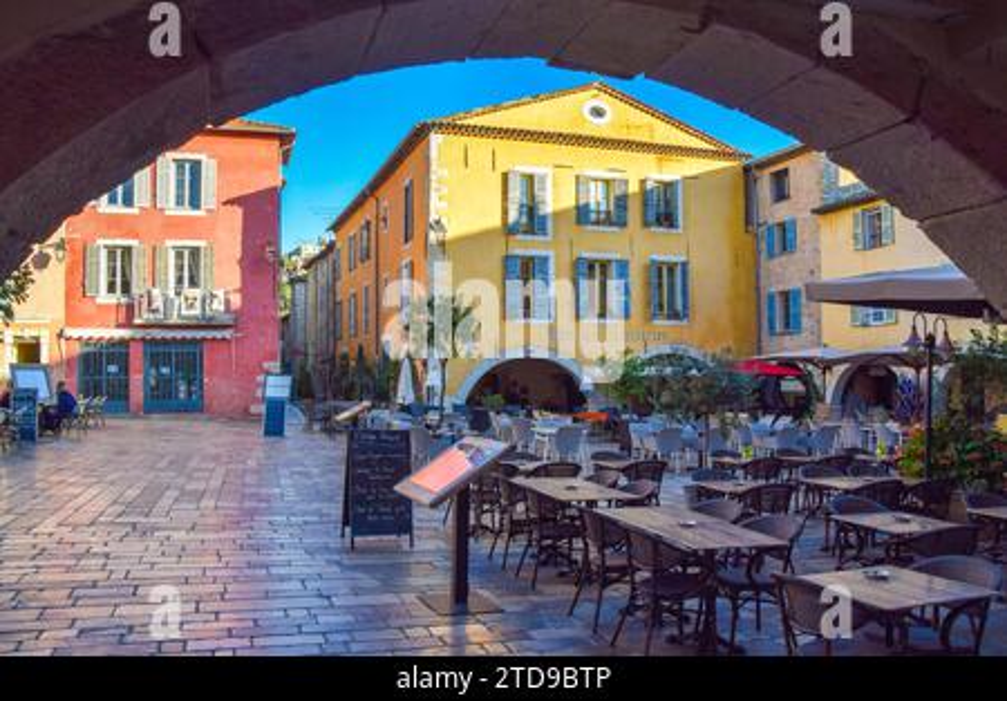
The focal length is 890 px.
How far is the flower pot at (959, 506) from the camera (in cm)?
757.4
